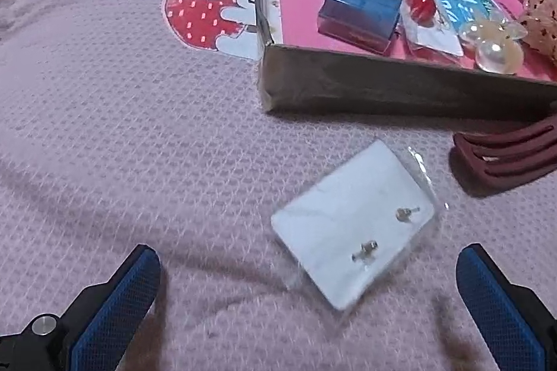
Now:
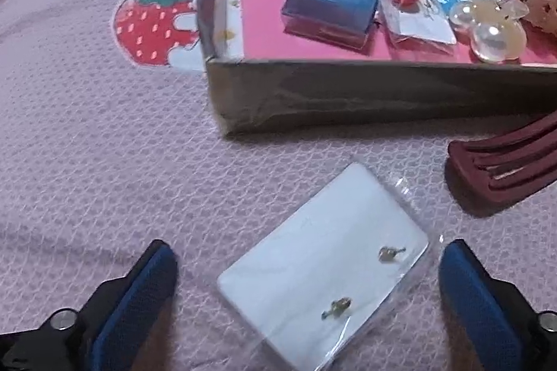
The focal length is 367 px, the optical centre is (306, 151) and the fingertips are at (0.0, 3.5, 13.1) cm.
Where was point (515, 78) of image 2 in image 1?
[511, 88]
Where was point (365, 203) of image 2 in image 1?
[385, 173]
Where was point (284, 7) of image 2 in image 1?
[321, 10]
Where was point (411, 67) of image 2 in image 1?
[428, 70]
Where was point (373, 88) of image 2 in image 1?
[395, 84]
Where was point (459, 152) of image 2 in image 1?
[463, 142]
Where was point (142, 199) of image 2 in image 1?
[194, 155]
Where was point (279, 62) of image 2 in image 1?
[326, 51]
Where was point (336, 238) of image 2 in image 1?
[363, 196]
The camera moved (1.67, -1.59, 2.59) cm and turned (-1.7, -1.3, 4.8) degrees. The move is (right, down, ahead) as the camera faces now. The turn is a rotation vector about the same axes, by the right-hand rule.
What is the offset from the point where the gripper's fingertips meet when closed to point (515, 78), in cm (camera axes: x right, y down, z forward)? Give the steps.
Same point in image 1: (511, 88)
Lens distortion: too large to triangulate
Depth by eye ≈ 13.6 cm
Right of the camera ≈ 8.9 cm
Down from the camera ≈ -3.1 cm
Offset = (right, down, depth) - fingertips = (8.9, -3.1, 13.6) - (0.0, 3.5, 13.1) = (8.9, -6.6, 0.5) cm
Between the fingers? no
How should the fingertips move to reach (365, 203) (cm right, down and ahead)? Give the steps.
Same point in image 1: (385, 173)
Lens distortion: small
Corrected for the turn = (385, 173) rotated by (1.7, 1.3, -4.8) degrees = (395, 155)
Shift in y = 155 - 203 = -48 px
Pixels from centre = 155 - 151 = 4 px
Depth = (focal length * move down - pixels from centre * move ahead) / shift = (367 * (-1.59) - 4 * 2.59) / (-48) = (-583.53 - 10.36) / (-48) = -593.89 / (-48) = 12.4 cm
Right of the camera = (x - centre x) * depth / focal length = (365 - 306) * 12.4 / 367 = 2.0 cm
Down from the camera = (y - centre y) * depth / focal length = (203 - 151) * 12.4 / 367 = 1.8 cm
Offset = (right, down, depth) - fingertips = (2.0, 1.8, 12.4) - (0.0, 3.5, 13.1) = (2.0, -1.7, -0.7) cm
Between the fingers? no
